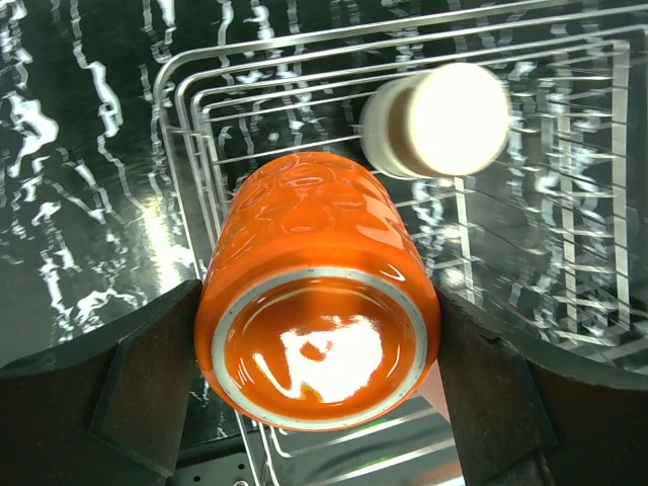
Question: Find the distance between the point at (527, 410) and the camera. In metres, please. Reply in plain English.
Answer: The camera sees the point at (527, 410) at a depth of 0.079 metres.

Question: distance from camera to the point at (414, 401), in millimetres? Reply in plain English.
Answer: The point at (414, 401) is at a depth of 394 millimetres.

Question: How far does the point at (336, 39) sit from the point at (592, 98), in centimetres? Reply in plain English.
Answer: distance from the point at (592, 98) to the point at (336, 39) is roughly 25.8 centimetres

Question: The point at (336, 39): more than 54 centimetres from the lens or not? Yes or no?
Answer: No.

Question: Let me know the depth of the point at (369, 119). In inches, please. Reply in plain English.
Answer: Along the camera's viewing axis, the point at (369, 119) is 11.3 inches out.

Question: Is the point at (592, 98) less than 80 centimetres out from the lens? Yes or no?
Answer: Yes.

